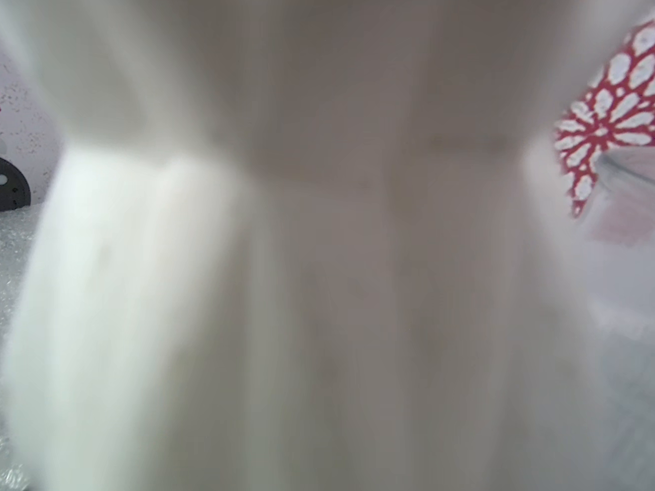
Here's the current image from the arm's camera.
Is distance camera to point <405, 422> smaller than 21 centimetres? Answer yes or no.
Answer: Yes
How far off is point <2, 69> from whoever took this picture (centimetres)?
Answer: I'd estimate 45 centimetres.
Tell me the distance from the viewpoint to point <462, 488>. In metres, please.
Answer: The depth is 0.07 metres.
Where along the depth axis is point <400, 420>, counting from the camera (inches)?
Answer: Roughly 4 inches from the viewpoint.
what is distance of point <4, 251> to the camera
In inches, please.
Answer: Close to 15 inches.
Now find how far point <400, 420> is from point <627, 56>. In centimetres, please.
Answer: Close to 38 centimetres.
